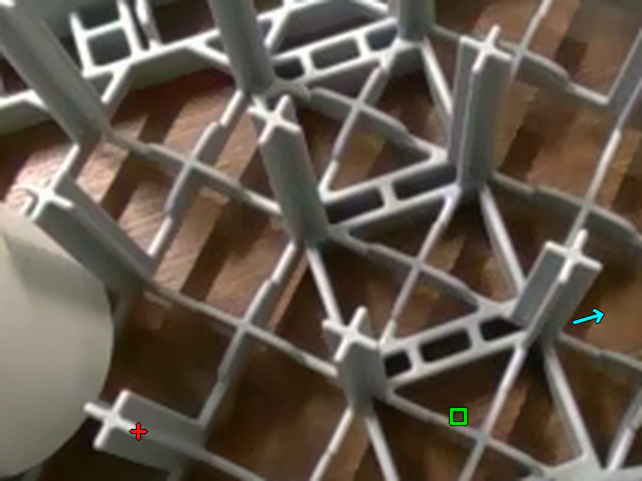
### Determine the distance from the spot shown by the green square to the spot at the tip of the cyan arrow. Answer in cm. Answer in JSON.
{"result_cm": 6}

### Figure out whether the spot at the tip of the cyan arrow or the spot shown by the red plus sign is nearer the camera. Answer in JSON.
{"result": "spot shown by the red plus sign"}

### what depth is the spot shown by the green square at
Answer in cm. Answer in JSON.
{"result_cm": 28}

